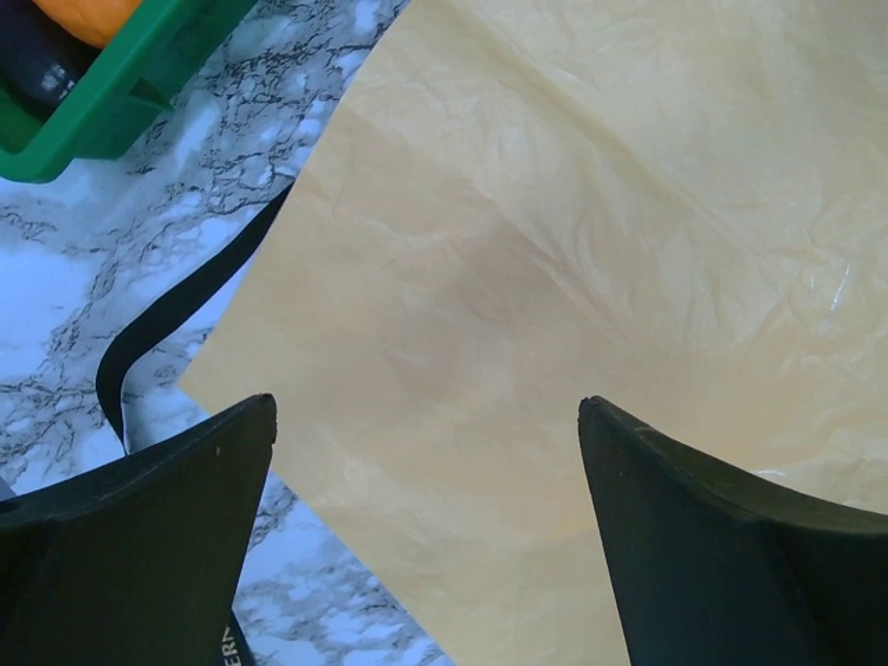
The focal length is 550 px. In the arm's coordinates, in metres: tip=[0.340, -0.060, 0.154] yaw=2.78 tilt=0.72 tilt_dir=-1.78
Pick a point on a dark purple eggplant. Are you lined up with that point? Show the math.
Dark purple eggplant: at (45, 61)
Going straight down, the gripper lands at: (470, 333)
Gap right in the image ≈ -0.186 m
Gap up in the image ≈ 0.126 m
Image right, in the arm's axes = (cos(yaw), sin(yaw)) = (cos(2.78), sin(2.78)) = (-0.935, 0.354)
Image up, in the arm's axes = (-sin(yaw), cos(yaw)) = (-0.354, -0.935)
Move = gap right * image right + gap up * image up = -0.186 * (-0.935, 0.354) + 0.126 * (-0.354, -0.935) = (0.129, -0.184) m
Target = tip + move = (0.340, -0.060) + (0.129, -0.184) = (0.469, -0.244) m
Length of the move = sqrt(0.129^2 + (-0.184)^2) = 0.225 m
Lined up (within 0.02 m)? 0.225 >= 0.02, so no
